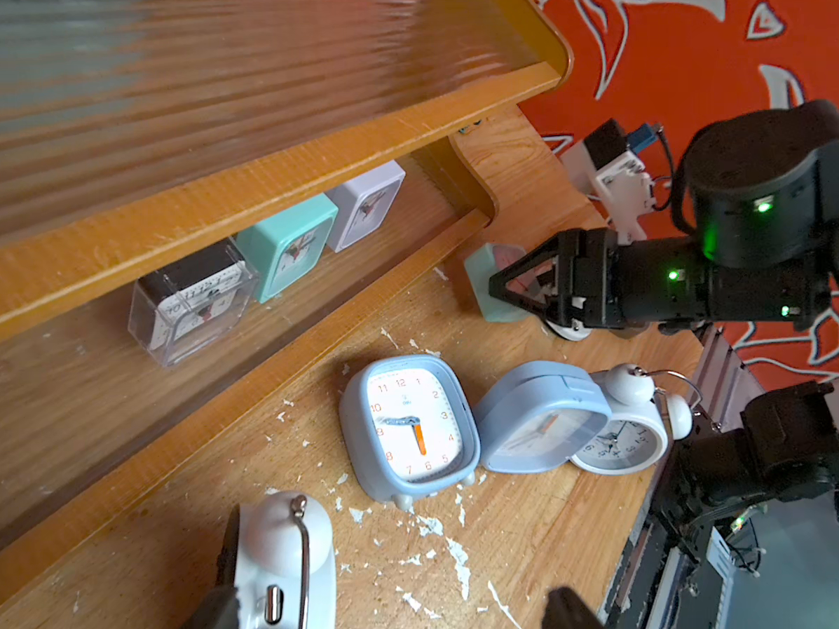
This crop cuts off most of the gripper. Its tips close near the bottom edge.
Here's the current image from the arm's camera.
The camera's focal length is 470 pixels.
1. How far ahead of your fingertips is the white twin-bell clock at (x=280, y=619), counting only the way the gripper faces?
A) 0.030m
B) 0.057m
B
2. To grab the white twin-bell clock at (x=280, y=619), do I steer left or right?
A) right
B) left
B
